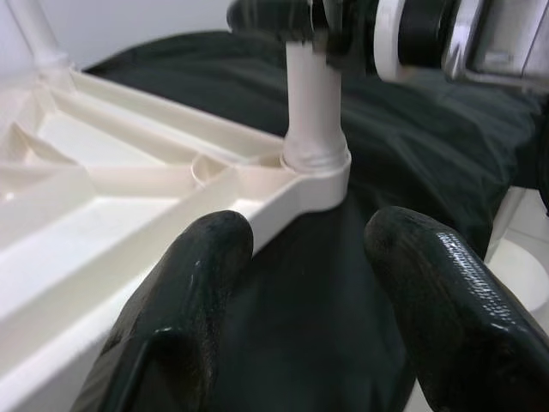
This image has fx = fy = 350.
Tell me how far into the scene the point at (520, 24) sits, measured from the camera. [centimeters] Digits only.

14.1

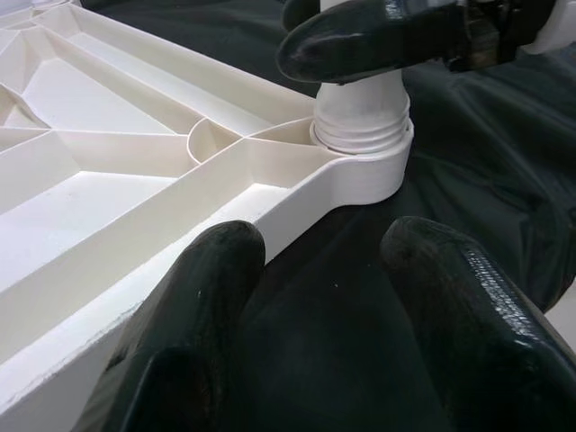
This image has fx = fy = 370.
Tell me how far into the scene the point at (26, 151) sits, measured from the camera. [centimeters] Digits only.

18.6

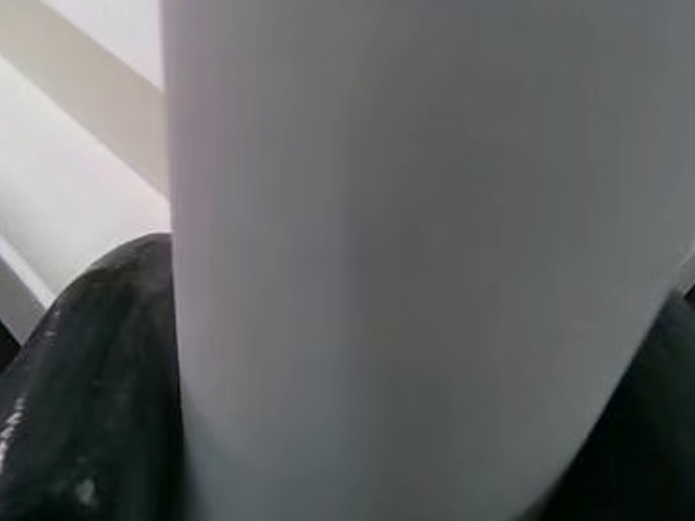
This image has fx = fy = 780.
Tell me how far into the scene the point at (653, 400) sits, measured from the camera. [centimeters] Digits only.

6.3

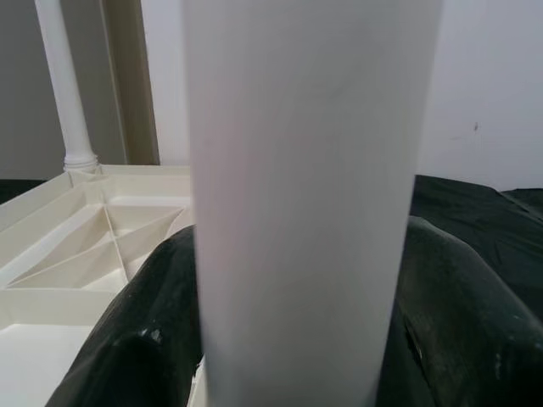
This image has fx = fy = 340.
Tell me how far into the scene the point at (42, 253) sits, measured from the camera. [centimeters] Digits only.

39.5

